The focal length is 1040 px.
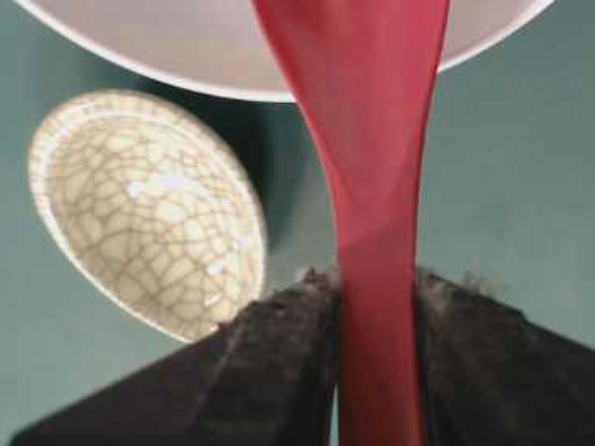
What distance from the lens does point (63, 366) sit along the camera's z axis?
38.3 centimetres

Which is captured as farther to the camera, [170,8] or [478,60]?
[478,60]

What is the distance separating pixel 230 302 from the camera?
12.61 inches

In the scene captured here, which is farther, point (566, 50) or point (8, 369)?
point (8, 369)

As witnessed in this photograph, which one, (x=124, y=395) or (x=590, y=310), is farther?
(x=590, y=310)

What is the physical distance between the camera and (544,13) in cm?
26.5

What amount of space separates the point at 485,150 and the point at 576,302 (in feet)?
0.20

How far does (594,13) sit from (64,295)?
0.655 ft

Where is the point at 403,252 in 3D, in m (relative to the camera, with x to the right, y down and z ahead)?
(0.016, 0.004, 0.157)

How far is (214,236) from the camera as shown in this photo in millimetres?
320

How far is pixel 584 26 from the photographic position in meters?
0.26

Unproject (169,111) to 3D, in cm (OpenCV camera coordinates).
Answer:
(-3.4, -2.9, 27.5)

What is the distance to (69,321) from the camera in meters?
0.37

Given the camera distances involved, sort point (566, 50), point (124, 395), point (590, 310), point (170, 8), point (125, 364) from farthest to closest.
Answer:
1. point (125, 364)
2. point (590, 310)
3. point (566, 50)
4. point (170, 8)
5. point (124, 395)

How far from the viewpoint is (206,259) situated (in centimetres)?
32.3

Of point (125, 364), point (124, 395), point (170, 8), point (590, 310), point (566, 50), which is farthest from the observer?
point (125, 364)

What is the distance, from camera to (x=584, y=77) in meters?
0.27

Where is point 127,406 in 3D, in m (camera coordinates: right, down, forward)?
(-0.015, 0.017, 0.095)

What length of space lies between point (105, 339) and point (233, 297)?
72mm

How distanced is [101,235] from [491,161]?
0.385 ft

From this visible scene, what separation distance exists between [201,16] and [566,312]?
15.5 cm

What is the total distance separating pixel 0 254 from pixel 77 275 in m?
0.03

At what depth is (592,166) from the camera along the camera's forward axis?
0.29 metres
